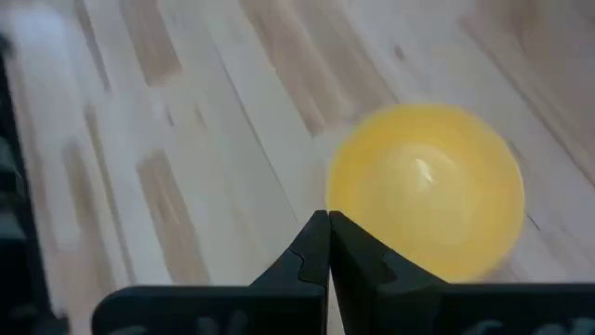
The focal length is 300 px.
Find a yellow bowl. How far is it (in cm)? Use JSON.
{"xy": [424, 184], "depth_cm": 23.3}
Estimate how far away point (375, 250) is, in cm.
7.3
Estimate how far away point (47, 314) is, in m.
0.31
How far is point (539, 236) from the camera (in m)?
0.21
